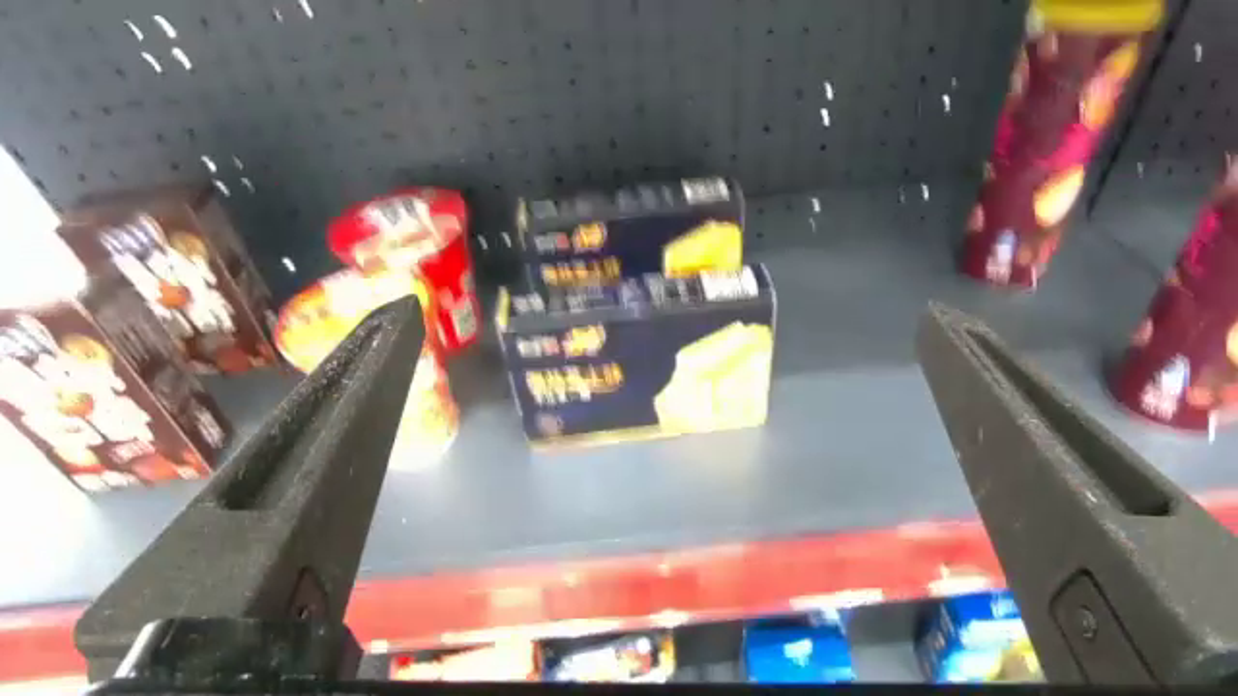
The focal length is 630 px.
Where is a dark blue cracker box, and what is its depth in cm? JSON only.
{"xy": [639, 356], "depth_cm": 36.6}
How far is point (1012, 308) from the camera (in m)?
0.48
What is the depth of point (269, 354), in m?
0.48
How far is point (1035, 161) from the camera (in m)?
0.45
